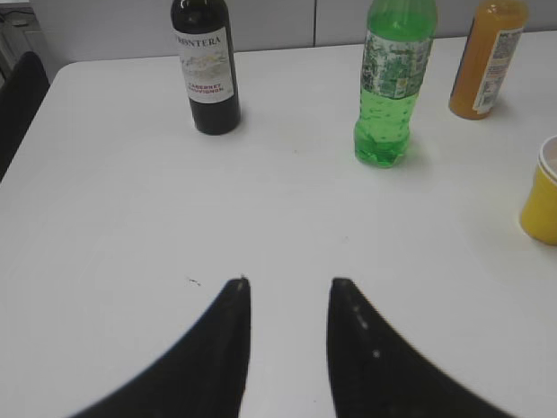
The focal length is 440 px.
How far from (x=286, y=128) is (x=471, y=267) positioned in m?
0.276

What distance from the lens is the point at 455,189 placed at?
0.485m

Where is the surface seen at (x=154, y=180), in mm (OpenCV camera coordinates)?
(-141, -33, 500)

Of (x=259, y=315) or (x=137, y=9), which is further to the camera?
(x=137, y=9)

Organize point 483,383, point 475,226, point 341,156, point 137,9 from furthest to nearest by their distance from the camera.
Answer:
point 137,9 > point 341,156 > point 475,226 > point 483,383

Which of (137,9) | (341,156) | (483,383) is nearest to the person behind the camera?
(483,383)

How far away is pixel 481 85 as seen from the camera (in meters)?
0.527

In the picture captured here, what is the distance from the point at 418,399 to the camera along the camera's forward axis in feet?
0.221

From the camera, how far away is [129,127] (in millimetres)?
567

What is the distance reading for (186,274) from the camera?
415mm

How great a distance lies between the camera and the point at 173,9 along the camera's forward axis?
458 mm

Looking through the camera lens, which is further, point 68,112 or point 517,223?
point 68,112

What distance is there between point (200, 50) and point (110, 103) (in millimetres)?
198

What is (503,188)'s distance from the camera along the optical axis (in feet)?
1.591

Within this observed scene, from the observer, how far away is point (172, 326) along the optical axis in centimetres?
38.0

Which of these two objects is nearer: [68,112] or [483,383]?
[483,383]

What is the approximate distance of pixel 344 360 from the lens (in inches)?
3.81

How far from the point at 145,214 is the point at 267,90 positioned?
0.870ft

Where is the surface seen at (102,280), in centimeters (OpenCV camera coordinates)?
(-16.2, 6.5, 41.3)

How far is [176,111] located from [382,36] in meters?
0.305

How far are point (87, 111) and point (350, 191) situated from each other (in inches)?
14.48

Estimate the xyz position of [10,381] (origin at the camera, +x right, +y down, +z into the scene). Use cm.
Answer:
(-20.8, 13.4, 35.0)

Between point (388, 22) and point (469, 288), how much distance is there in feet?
0.808
